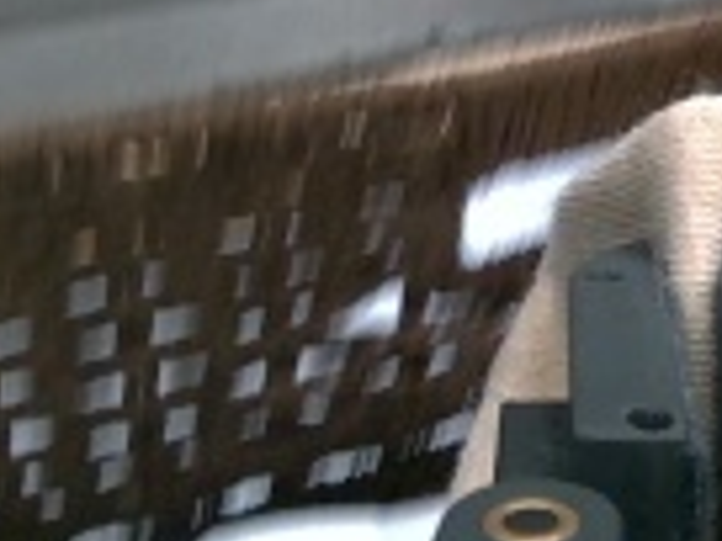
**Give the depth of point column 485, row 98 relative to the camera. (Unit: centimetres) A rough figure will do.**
Approximately 22 cm.

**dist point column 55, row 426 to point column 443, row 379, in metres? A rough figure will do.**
Approximately 0.08 m.

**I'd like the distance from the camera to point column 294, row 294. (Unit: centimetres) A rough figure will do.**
Approximately 23 cm.

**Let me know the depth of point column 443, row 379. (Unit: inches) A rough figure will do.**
Approximately 10 in.

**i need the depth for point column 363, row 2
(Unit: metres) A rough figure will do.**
Approximately 1.68 m.

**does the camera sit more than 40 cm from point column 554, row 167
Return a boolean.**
False

